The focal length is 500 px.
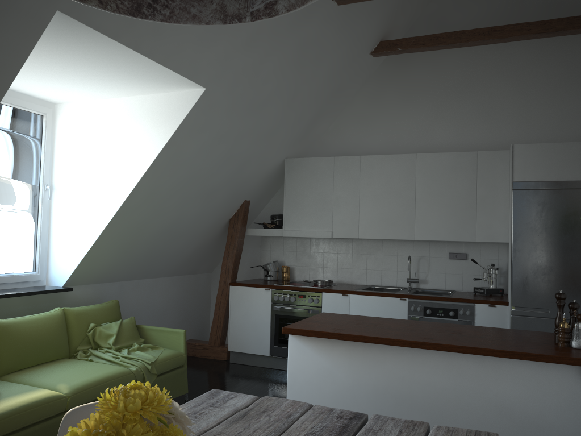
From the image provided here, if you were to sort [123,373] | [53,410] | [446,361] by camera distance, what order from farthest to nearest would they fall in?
[123,373]
[53,410]
[446,361]

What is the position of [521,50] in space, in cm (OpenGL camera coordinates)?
(245, 178, -536)

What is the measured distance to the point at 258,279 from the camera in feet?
20.3

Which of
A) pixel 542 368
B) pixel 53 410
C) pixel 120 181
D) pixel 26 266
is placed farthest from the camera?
pixel 26 266

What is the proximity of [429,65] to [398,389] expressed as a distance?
4135mm

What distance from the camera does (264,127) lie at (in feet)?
16.5

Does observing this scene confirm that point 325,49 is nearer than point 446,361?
No

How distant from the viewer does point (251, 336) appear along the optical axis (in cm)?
559

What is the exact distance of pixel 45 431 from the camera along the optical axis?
3.02 m

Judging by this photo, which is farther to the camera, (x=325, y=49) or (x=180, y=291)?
(x=180, y=291)

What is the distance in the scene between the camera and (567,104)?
5.16 metres

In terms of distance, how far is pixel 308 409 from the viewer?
1938 mm

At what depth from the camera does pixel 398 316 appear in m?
4.98

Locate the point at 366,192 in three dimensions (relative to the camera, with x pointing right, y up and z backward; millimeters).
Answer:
(819, 277, -5463)

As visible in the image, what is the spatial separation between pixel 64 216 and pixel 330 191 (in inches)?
107

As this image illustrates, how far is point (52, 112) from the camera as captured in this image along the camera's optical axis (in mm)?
4538

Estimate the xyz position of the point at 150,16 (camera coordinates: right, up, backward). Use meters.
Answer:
(-0.34, 0.49, -1.22)

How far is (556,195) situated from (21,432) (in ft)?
14.6

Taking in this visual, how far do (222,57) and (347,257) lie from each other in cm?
298

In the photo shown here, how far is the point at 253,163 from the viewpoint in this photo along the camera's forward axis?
17.7 feet

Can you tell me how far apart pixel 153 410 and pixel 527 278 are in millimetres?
4330

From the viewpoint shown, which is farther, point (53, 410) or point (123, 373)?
point (123, 373)

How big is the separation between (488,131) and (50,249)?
4.55 meters
